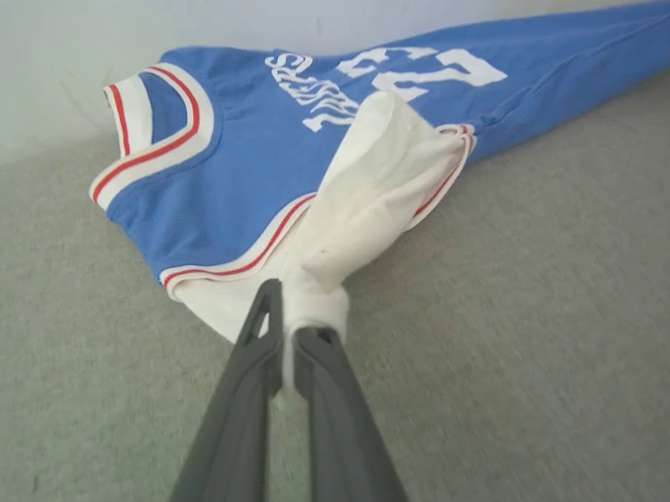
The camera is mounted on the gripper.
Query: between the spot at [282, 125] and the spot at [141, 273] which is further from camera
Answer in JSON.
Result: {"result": "spot at [282, 125]"}
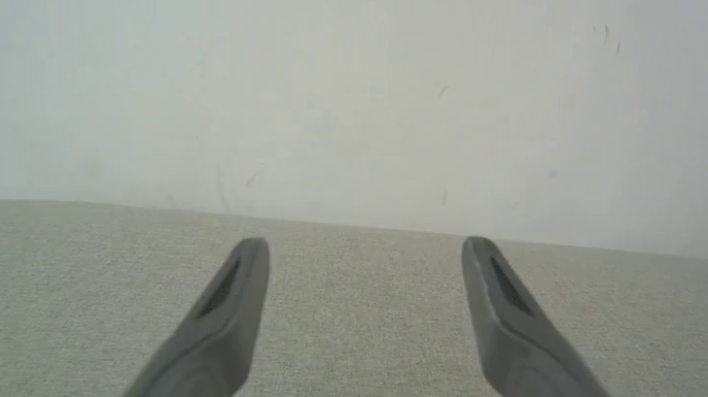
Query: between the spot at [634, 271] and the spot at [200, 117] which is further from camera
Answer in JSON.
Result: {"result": "spot at [200, 117]"}
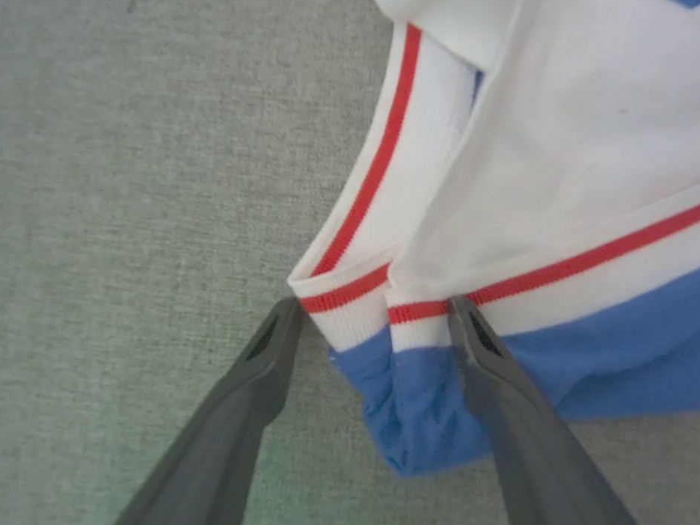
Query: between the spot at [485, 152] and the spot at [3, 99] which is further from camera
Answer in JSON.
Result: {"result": "spot at [3, 99]"}
